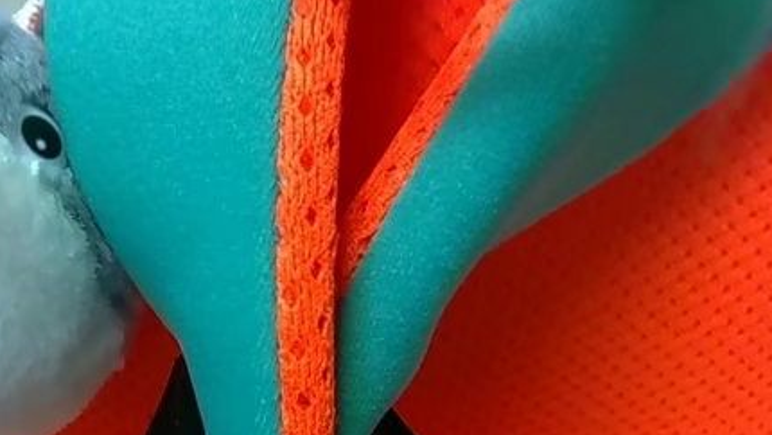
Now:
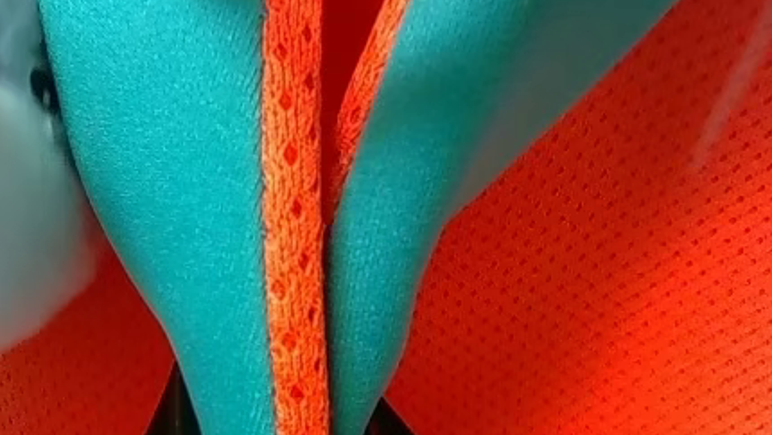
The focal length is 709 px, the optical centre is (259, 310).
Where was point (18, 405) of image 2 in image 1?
out of view
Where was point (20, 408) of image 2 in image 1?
out of view
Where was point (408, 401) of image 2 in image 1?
out of view
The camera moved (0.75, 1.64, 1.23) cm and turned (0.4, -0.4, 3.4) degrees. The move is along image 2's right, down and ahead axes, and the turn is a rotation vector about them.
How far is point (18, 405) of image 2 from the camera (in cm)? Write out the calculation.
Match in image 1: out of view, so can't triangulate
Depth by eye ≈ 12.4 cm
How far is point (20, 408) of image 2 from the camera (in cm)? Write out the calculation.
Match in image 1: out of view, so can't triangulate
Depth by eye ≈ 12.5 cm
